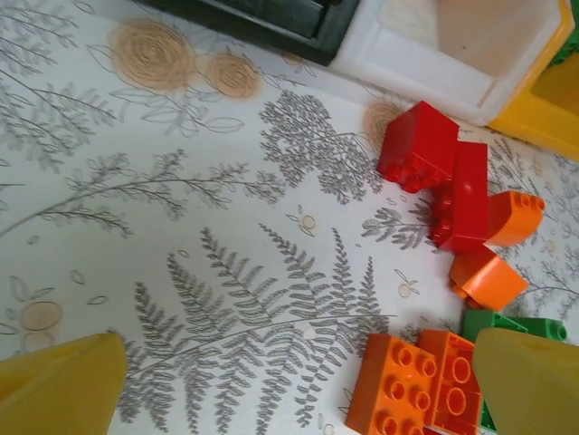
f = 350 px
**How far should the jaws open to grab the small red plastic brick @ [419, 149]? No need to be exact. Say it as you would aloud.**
Forty-three millimetres.

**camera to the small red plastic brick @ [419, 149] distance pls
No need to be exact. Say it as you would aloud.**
One hundred ninety-seven millimetres.

